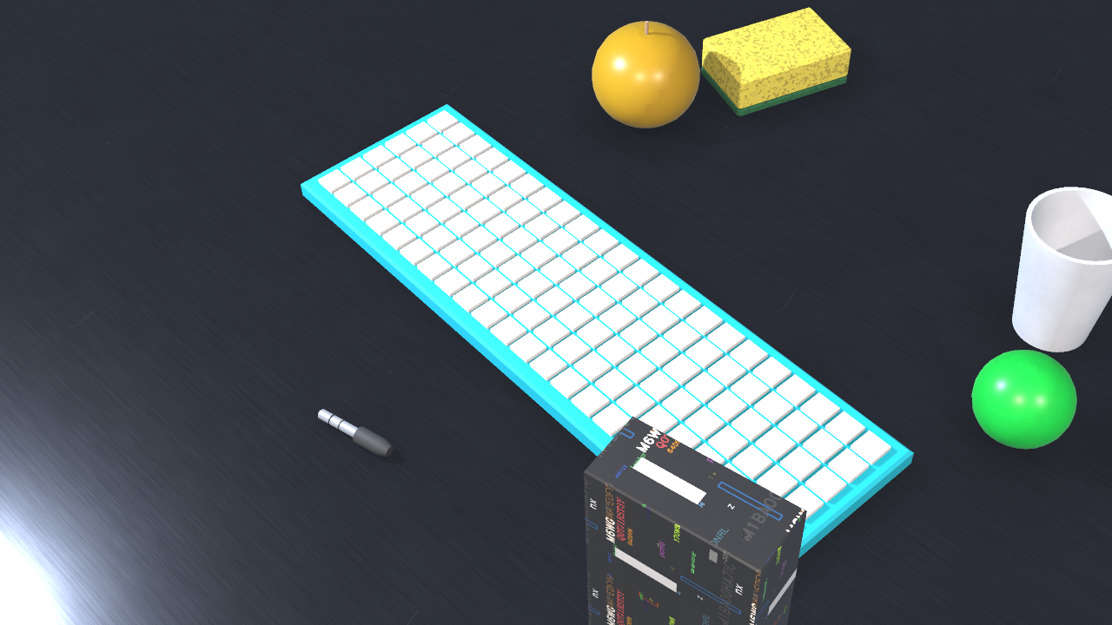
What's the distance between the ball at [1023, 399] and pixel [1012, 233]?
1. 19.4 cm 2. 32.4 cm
1.
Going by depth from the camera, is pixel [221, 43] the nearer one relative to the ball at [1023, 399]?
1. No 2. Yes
1.
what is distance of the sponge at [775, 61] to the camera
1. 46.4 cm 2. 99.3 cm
2.
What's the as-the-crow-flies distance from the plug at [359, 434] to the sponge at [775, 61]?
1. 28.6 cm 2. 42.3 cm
2.
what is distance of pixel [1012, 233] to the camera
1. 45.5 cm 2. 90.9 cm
2.
